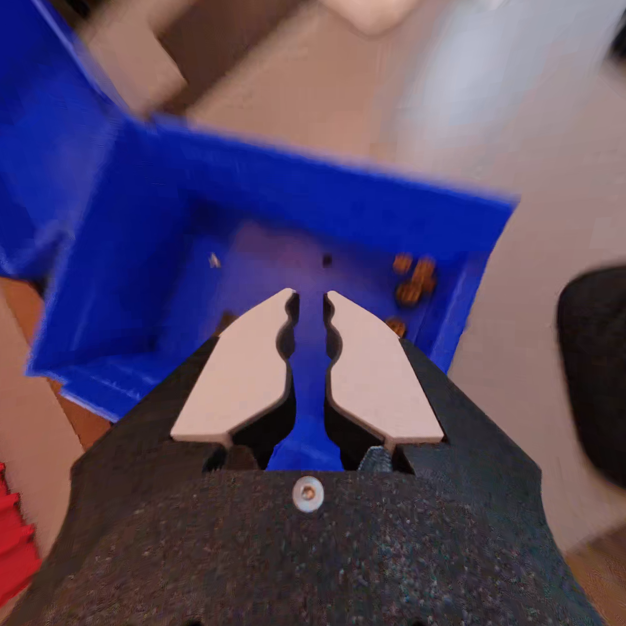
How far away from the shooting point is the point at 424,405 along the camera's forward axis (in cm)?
7.1

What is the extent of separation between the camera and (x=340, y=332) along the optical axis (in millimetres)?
97

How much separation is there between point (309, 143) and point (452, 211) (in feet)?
0.600

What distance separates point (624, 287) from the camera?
0.204 metres

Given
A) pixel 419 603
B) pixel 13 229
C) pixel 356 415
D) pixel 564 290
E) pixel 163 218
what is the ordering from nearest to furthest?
1. pixel 419 603
2. pixel 356 415
3. pixel 564 290
4. pixel 163 218
5. pixel 13 229

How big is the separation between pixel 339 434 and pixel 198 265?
0.876 feet

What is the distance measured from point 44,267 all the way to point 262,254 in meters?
0.243

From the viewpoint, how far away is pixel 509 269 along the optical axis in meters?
0.234

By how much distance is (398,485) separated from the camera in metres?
0.051

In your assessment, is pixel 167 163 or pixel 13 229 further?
pixel 13 229

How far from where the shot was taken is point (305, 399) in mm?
259

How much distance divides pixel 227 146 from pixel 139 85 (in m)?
0.260

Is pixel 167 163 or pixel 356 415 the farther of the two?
pixel 167 163

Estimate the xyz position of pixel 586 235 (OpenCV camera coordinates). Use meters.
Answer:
(0.234, -0.066, 0.225)

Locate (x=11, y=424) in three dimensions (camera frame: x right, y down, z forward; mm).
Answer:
(-282, 104, 246)

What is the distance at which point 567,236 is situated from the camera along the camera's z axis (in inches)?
8.94

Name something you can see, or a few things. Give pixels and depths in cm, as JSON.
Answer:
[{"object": "open blue bin", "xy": [305, 176], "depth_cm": 18.5}]

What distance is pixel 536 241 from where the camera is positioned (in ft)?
0.759
